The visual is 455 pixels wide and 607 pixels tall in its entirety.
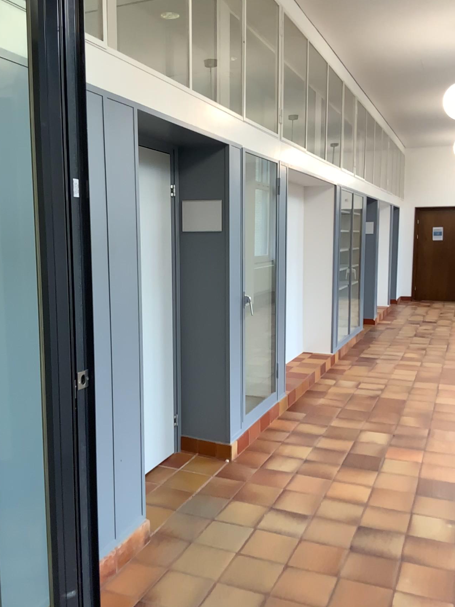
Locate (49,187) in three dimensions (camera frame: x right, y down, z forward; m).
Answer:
(-0.48, -0.31, 1.51)

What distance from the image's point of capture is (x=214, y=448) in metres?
4.03

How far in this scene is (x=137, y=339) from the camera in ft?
8.81

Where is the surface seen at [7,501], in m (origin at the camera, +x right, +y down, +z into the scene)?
(-0.79, 0.71, 2.03)

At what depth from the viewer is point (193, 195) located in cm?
384

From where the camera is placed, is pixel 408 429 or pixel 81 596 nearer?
pixel 81 596

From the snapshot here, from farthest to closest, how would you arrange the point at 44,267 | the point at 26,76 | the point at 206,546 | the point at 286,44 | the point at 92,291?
the point at 286,44 → the point at 206,546 → the point at 92,291 → the point at 26,76 → the point at 44,267

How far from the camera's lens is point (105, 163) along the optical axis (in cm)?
247

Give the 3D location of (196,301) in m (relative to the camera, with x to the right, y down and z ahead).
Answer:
(-0.22, -0.01, 3.94)

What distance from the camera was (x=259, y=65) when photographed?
4.36 m

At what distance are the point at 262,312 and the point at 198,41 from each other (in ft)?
7.53

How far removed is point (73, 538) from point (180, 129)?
2.53 m

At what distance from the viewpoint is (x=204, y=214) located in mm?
3861

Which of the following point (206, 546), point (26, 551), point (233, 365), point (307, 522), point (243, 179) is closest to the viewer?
point (26, 551)

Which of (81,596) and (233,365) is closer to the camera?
(81,596)

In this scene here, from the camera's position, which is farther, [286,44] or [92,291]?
[286,44]

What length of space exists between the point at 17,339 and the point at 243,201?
8.46 feet

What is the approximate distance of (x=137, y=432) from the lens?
8.88 ft

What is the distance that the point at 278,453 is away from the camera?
4.04 m

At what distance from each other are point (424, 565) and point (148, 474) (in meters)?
1.71

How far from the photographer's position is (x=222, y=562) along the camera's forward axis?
2703 mm

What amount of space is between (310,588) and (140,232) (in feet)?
7.27

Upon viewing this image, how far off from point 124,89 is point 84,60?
238mm
